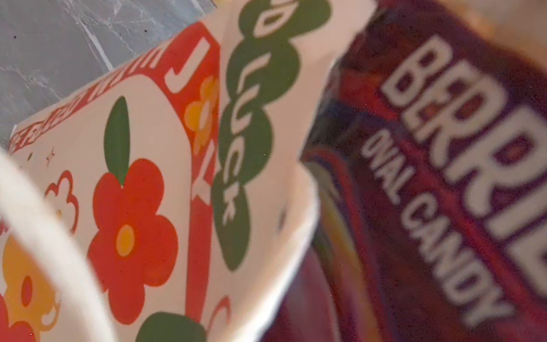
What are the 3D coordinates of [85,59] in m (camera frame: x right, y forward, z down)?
(-0.159, 0.337, -0.088)

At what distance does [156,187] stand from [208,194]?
0.031m

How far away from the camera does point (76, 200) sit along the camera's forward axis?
0.169 metres

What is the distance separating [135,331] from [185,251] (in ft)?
0.103

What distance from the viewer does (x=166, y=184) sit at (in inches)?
5.15

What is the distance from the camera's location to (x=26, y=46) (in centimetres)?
30.6

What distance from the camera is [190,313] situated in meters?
0.104

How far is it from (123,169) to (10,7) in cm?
24.5

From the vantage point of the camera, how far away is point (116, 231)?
143 mm

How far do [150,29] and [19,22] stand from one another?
11.5 cm

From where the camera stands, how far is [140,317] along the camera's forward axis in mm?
120

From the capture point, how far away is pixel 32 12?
0.316 meters

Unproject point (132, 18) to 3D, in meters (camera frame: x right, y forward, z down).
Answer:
(-0.130, 0.378, -0.128)

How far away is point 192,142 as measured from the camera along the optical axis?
126mm

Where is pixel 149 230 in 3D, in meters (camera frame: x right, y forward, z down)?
(-0.041, 0.129, 0.018)

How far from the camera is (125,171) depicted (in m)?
0.150
